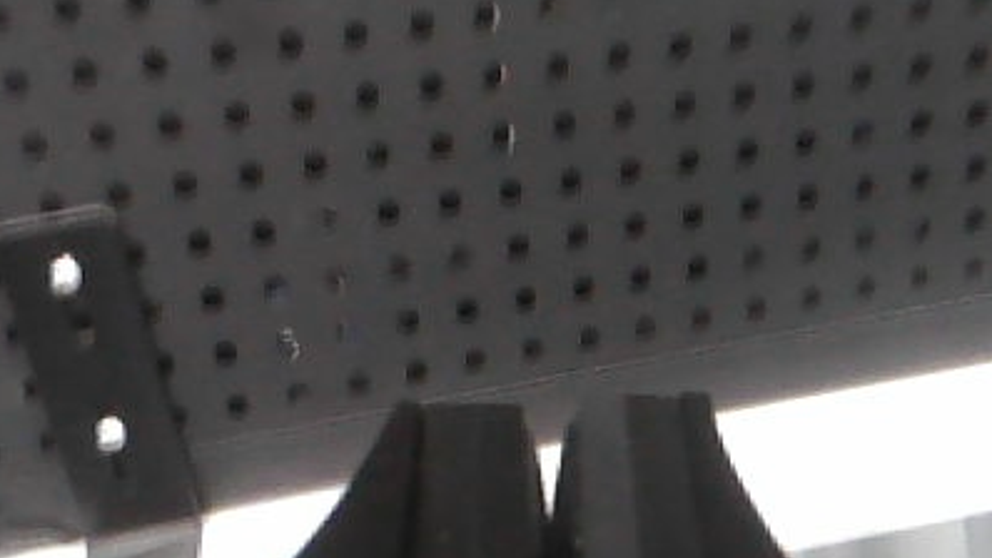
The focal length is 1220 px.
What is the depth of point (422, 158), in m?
0.303
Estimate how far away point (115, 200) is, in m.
0.295
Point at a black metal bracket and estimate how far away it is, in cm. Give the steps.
Pixel: (68, 275)
Edges: (64, 466), (181, 440)
Size in the image = sqrt((181 - 64)**2 + (466 - 440)**2) = 120 px
Physical size ~ 3.0 cm
Depth = focal length * physical size / size in the image = 1220 * 3.0 / 120 = 30.5 cm
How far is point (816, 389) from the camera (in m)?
0.345
